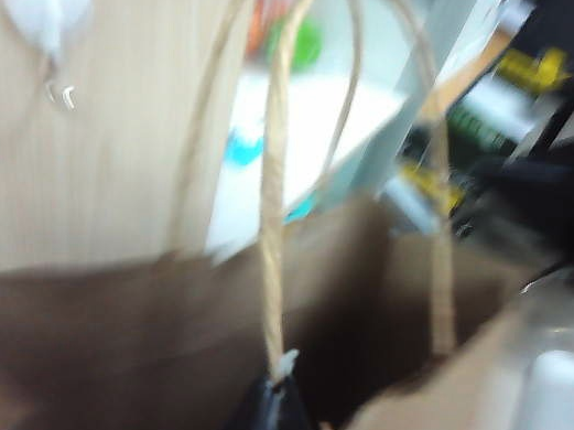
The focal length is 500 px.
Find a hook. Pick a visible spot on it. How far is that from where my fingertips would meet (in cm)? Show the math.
Where the fingertips would meet: pixel (276, 392), depth ≈ 9.5 cm
Hook: pixel (50, 8), depth ≈ 17.7 cm
Forward = object depth − fingertip depth = 17.7 − 9.5 = 8.2 cm
Right of the fingertips ≈ -8.8 cm
Down from the fingertips ≈ -10.3 cm
Distance = √(forward² + right² + down²) = √(8.2² + (-8.8)² + (-10.3)²) = 15.8 cm
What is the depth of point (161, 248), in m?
0.332
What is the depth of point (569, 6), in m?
1.422
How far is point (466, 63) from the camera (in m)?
1.108
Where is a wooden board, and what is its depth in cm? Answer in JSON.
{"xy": [129, 146], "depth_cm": 25.3}
